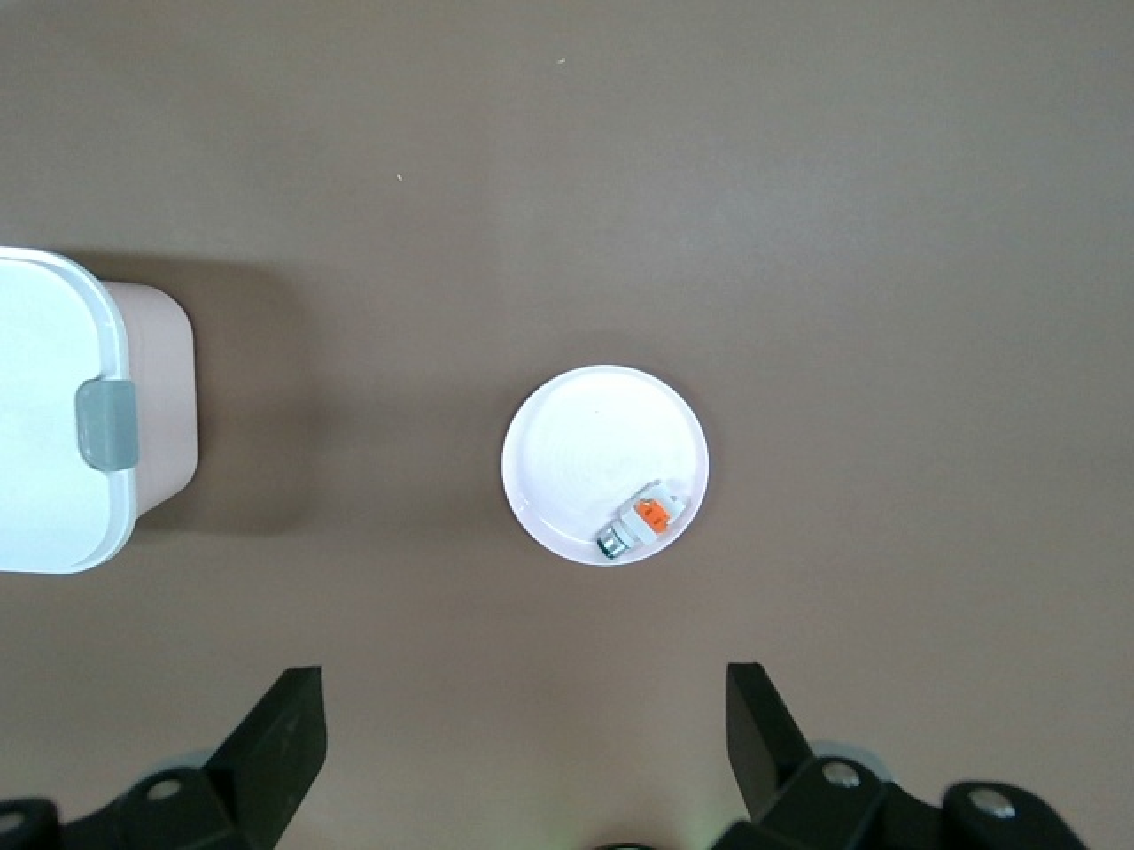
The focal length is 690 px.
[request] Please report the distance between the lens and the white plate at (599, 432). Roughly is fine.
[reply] Looks like 62 cm.
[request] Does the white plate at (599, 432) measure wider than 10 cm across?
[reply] Yes
